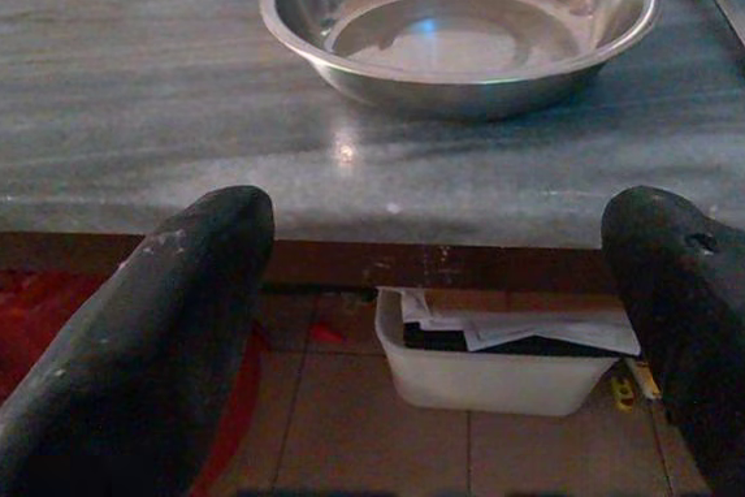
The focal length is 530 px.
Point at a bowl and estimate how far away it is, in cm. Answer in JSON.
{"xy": [463, 9], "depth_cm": 23.5}
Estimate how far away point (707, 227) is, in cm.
7.8
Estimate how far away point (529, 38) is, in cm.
21.7
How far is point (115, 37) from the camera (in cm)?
24.7
